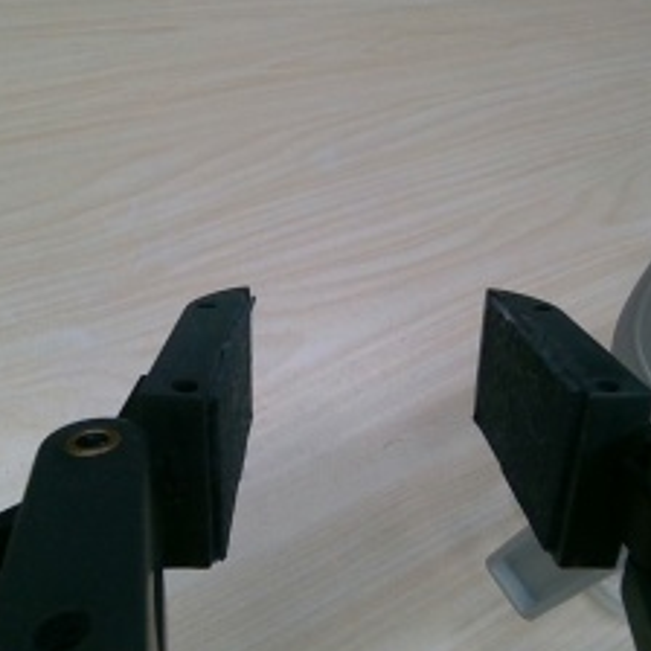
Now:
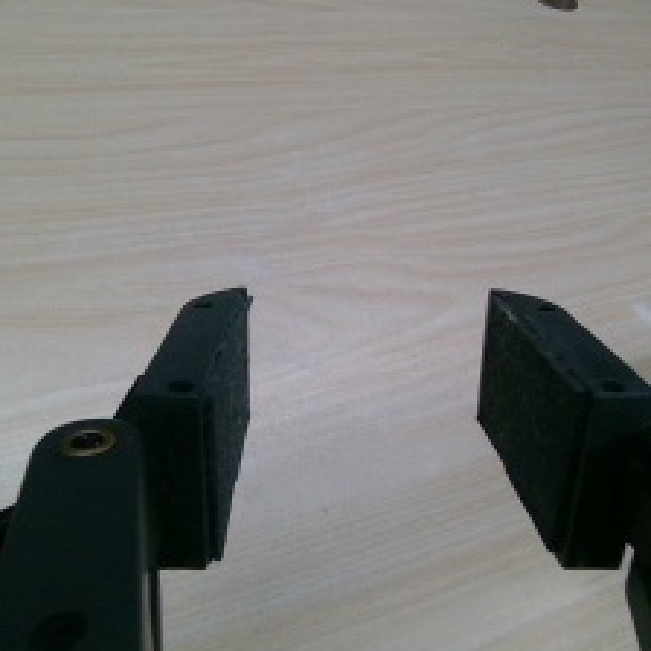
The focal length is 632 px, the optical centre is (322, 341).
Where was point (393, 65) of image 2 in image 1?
[239, 83]
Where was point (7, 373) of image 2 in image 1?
out of view
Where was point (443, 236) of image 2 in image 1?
[294, 268]
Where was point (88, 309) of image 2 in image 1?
out of view
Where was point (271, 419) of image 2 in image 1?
hidden
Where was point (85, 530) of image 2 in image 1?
on the gripper
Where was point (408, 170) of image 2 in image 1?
[255, 198]
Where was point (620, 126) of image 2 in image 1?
[484, 114]
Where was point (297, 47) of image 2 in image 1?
[133, 79]
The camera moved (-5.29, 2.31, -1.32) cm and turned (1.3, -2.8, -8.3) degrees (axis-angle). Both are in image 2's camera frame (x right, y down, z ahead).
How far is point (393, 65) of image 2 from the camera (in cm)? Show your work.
Match in image 1: (239, 83)
Lens distortion: small
With the camera's turn undone = (239, 83) rotated by (-1.3, 2.8, 8.3) degrees = (307, 94)
Shift in x = 307 - 393 = -86 px
Pixels from centre = 307 - 322 = -15 px
Depth = (focal length * move right - pixels from centre * move ahead) / shift = (632 * (-5.29) - (-15) * (-1.32)) / (-86) = (-3343.28 - 19.8) / (-86) = -3363.08 / (-86) = 39.1 cm
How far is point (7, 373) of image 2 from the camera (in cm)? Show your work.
Match in image 1: out of view, so can't triangulate
Depth by eye ≈ 21.6 cm
